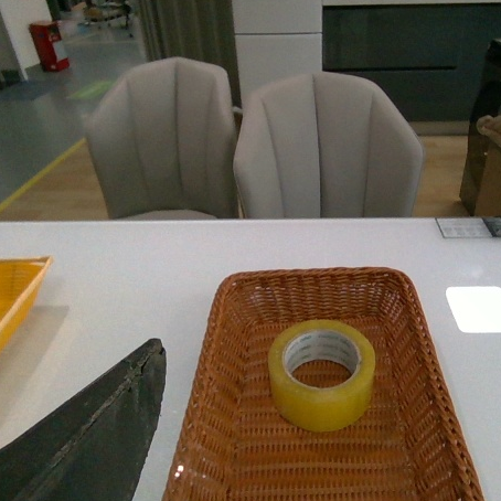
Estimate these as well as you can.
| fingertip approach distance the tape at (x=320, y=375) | 288 mm |
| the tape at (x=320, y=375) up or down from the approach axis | down |
